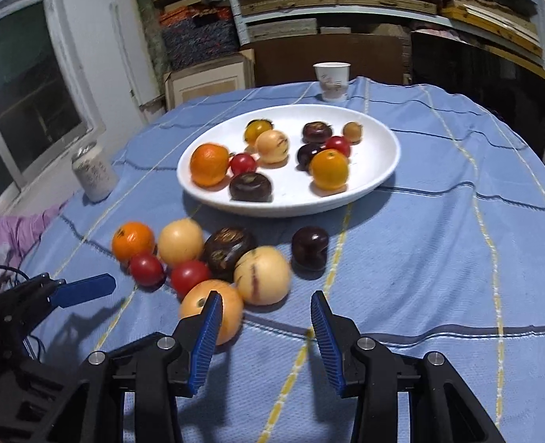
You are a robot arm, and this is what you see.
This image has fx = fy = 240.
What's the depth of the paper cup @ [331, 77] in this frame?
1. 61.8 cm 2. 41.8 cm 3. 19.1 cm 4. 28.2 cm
2
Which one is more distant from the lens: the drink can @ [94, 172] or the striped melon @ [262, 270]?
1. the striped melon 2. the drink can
2
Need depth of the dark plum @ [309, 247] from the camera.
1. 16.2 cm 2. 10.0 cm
1
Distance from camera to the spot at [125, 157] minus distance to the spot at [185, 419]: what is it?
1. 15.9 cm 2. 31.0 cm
2
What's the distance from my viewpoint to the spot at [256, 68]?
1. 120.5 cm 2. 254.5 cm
1
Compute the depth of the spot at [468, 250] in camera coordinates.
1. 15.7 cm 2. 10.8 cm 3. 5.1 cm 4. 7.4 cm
1
